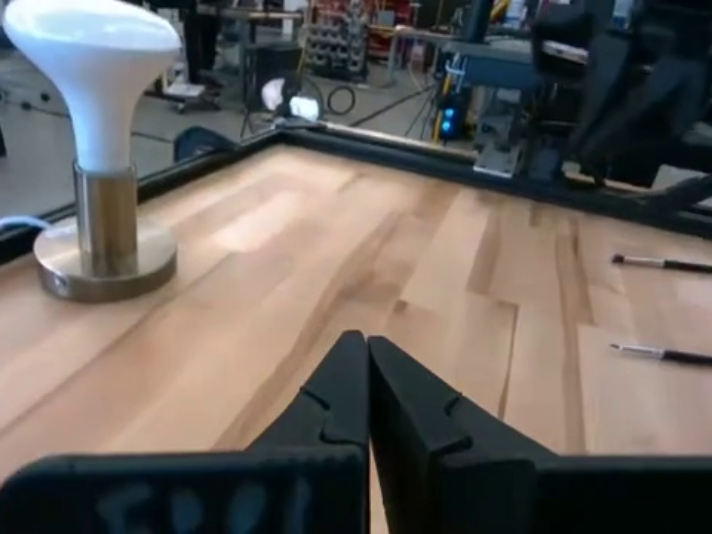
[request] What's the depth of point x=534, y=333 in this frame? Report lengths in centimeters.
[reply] about 35.5 centimeters
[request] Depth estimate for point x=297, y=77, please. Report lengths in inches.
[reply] about 130.5 inches
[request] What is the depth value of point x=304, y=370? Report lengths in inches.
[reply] about 11.1 inches
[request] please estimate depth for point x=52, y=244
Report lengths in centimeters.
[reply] about 32.3 centimeters
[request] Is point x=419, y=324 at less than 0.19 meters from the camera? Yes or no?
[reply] no
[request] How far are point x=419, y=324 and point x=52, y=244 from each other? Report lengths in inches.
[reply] about 10.4 inches
